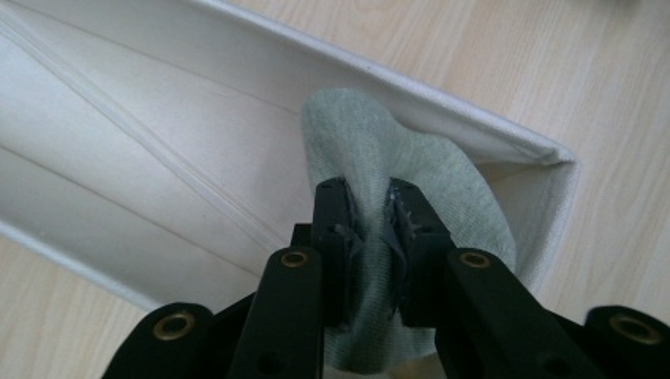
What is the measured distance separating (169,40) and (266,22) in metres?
0.098

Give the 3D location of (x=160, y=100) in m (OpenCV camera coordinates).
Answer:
(-0.112, -0.057, 0.218)

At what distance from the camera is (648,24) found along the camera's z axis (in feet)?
0.710

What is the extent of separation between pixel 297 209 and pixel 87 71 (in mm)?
168

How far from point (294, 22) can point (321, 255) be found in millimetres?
200

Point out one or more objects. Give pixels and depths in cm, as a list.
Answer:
- bin (144, 158): 21.4 cm
- cloth (443, 168): 12.7 cm

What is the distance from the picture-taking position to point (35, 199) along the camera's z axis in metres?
0.216

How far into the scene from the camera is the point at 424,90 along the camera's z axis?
0.110 metres

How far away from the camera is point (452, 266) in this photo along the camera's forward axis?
70 millimetres

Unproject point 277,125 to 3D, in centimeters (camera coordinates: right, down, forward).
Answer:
(-3.6, -4.0, 21.2)

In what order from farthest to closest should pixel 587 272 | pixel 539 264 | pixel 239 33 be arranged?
1. pixel 587 272
2. pixel 239 33
3. pixel 539 264

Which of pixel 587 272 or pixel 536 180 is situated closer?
pixel 536 180

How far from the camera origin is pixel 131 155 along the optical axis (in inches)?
8.43

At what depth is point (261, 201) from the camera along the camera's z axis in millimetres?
208

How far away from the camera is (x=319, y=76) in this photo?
0.406ft

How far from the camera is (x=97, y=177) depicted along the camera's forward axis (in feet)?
0.700

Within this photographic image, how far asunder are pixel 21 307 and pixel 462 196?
0.889 ft

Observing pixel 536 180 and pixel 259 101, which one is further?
pixel 259 101
